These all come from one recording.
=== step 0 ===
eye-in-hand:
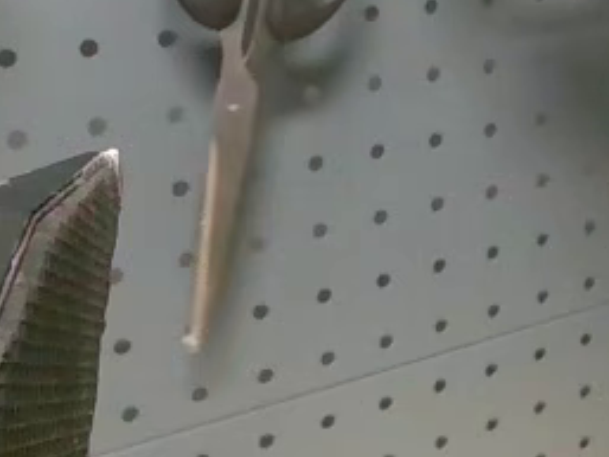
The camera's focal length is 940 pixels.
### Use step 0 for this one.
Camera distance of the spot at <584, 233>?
403 mm.

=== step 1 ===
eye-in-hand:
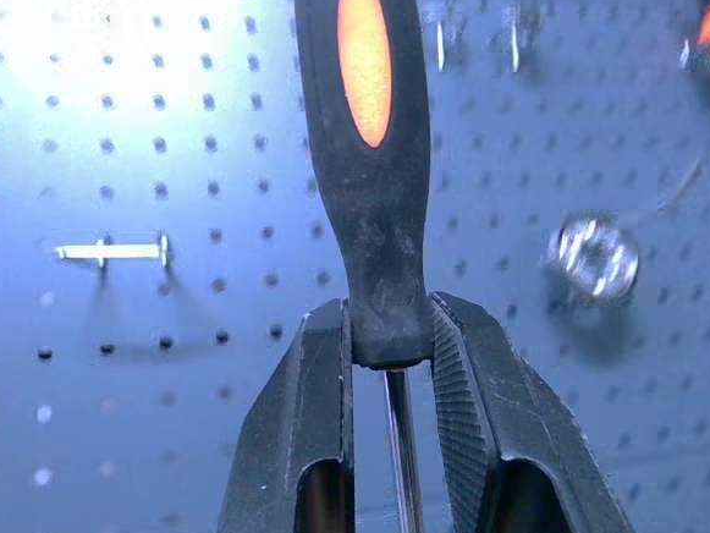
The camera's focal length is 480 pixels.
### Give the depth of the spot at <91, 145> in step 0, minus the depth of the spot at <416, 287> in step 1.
201 mm.

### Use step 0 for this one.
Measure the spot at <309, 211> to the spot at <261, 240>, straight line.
20 mm.

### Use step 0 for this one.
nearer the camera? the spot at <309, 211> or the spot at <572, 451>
The spot at <309, 211>.

